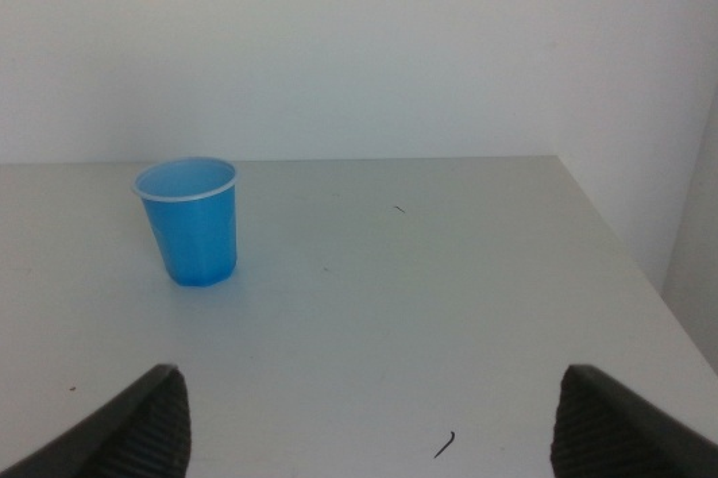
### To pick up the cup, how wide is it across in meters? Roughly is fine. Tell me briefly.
About 0.06 m across.

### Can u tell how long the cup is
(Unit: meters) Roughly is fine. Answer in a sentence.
I'd guess 0.09 m.

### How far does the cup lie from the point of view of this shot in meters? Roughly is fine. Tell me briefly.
Close to 0.43 m.

